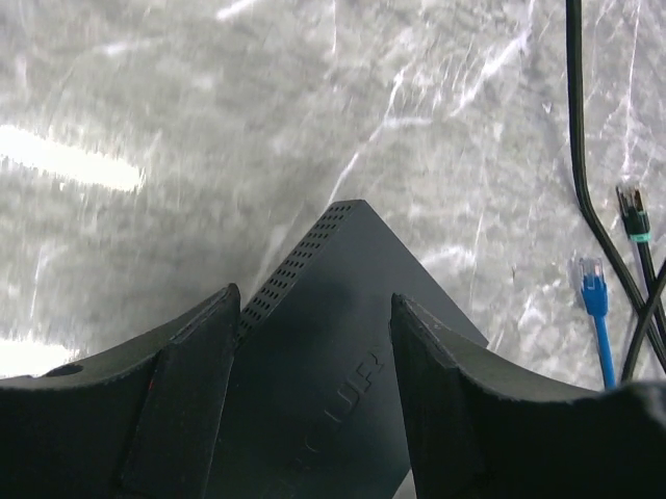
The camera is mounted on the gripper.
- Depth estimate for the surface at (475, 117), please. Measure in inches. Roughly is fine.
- About 9 inches.
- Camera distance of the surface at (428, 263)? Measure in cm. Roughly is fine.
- About 21 centimeters.
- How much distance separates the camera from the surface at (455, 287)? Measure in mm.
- About 218 millimeters.
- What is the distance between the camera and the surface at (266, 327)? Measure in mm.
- About 140 millimeters.
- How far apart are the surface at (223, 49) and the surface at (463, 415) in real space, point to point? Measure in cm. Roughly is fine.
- About 15 centimeters.
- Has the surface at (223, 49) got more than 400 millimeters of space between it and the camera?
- No.
